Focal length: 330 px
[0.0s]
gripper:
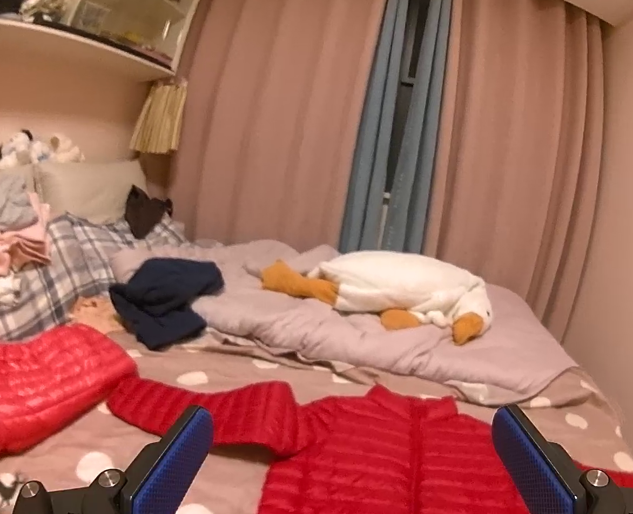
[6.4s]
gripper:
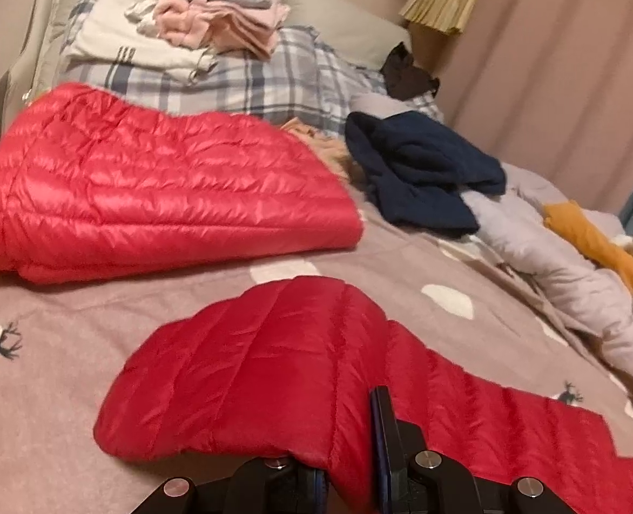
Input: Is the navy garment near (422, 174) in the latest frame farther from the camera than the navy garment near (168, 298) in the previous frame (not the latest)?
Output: No
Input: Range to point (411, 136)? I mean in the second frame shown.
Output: Approximately 21.9 in
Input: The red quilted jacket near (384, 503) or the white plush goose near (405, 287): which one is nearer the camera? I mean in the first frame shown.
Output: The red quilted jacket
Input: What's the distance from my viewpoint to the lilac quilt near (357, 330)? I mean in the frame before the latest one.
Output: Approximately 30.7 in
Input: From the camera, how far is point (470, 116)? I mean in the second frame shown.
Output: Approximately 49.0 in
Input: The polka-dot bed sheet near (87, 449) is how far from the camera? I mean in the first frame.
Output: Approximately 15.0 in
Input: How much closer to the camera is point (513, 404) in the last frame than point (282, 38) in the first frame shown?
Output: 51.7 in
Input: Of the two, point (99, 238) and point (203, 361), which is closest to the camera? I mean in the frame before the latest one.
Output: Point (203, 361)
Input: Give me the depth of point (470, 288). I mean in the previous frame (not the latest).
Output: Approximately 39.3 in
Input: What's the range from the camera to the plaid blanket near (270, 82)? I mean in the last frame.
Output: Approximately 24.7 in
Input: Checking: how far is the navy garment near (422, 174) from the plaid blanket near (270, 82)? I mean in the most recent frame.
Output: Approximately 14.4 in
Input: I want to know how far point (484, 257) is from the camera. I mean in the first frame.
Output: Approximately 55.4 in
